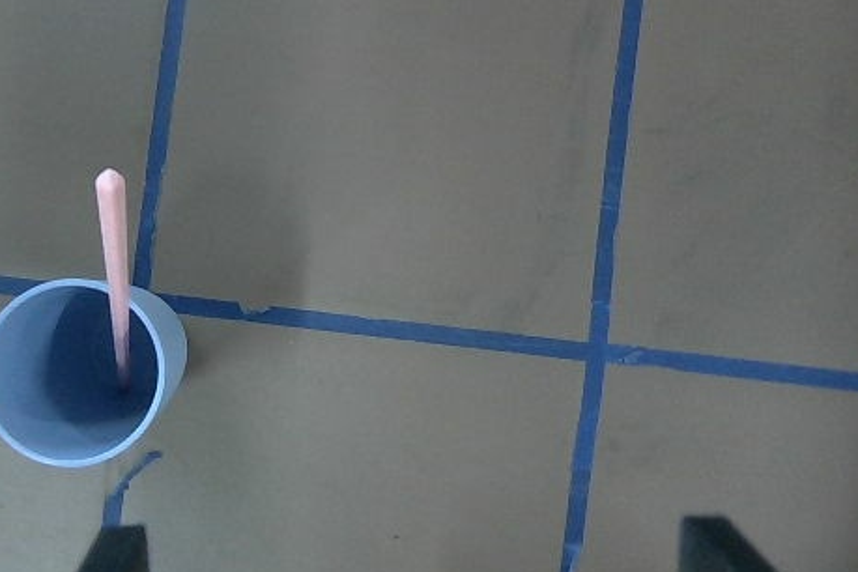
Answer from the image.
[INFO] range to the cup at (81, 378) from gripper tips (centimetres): 32.2
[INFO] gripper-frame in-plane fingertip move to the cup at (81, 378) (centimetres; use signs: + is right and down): (-14.8, 5.3)
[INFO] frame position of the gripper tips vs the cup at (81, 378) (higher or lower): lower
